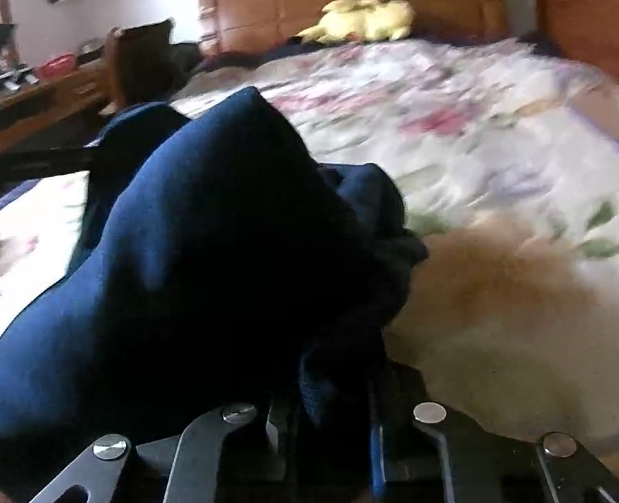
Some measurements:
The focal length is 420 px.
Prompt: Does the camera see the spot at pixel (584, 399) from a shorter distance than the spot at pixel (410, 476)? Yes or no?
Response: no

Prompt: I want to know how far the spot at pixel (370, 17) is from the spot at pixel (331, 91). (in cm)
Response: 66

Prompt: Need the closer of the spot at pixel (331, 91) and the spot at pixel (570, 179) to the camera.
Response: spot at pixel (570, 179)

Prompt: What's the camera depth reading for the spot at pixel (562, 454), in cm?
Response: 6

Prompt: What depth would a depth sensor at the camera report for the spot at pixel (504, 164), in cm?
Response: 44

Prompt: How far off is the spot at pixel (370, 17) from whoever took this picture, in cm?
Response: 145

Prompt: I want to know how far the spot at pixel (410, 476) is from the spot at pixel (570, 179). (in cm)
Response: 42

